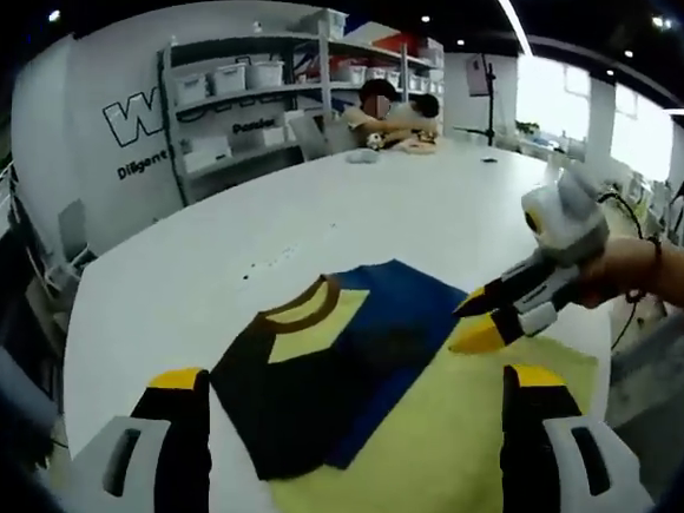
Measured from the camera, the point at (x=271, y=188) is 44.4cm away.
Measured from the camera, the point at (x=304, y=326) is 27.3cm away.
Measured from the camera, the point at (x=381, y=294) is 29.9cm away.
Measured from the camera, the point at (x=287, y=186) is 44.7cm away.
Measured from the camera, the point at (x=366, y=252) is 34.8cm away.
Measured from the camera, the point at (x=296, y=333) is 26.8cm away.
